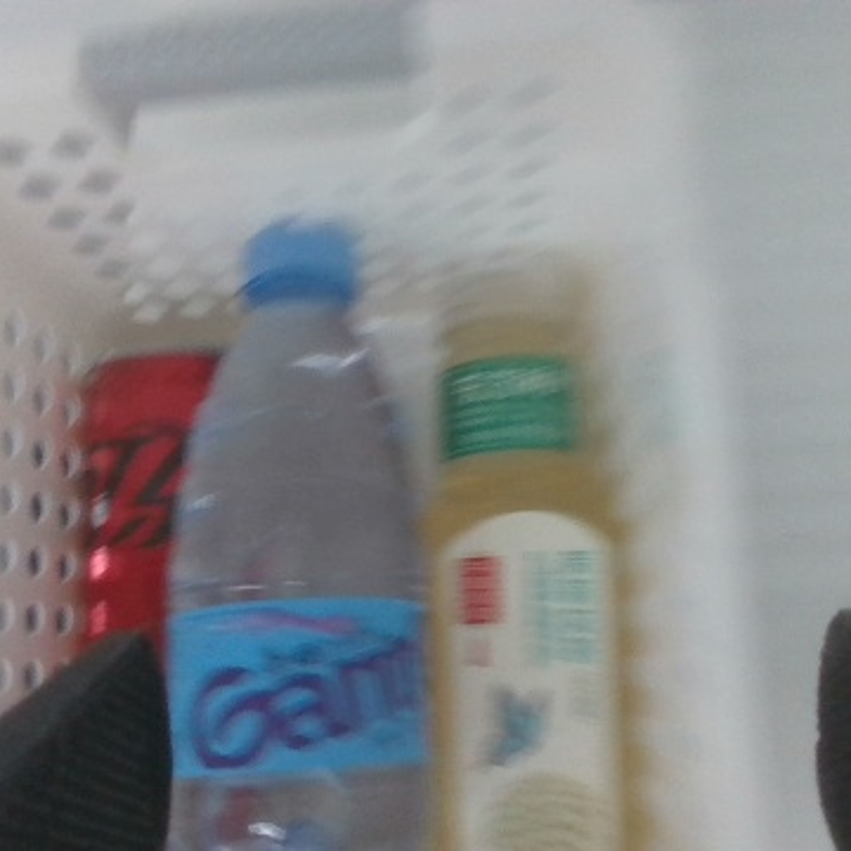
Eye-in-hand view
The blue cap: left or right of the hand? Left.
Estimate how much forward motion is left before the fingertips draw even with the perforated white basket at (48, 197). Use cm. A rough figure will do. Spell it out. Seventeen centimetres.
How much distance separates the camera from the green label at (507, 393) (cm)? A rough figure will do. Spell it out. Twenty-eight centimetres.
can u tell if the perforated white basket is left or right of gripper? Left.
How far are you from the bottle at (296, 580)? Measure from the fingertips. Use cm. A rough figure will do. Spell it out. Thirteen centimetres.
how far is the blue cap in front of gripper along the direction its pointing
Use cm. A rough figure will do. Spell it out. Seventeen centimetres.
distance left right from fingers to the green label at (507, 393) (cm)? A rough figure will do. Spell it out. Right by one centimetre.
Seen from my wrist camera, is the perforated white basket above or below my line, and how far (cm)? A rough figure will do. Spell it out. Up by three centimetres.
